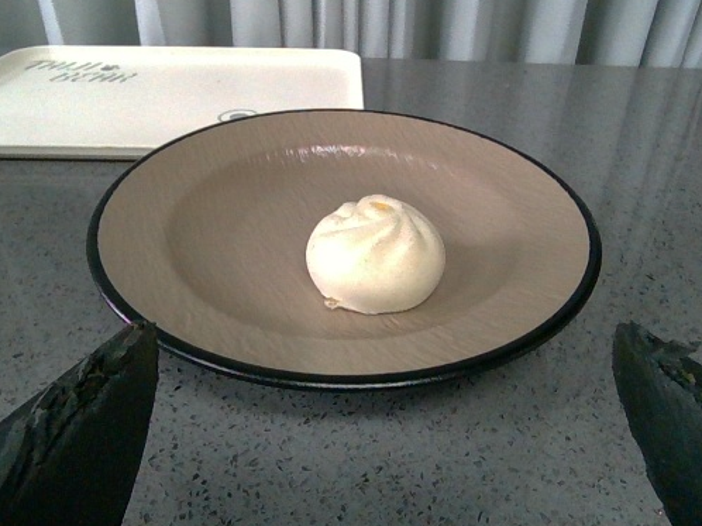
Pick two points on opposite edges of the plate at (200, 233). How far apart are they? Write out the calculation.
Actual size ≈ 20.6 cm
Edge pixels: (88, 249), (599, 249)
Size in the image = 599 - 88 = 511 px
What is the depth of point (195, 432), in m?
0.208
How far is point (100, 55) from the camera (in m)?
0.632
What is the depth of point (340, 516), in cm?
18.0
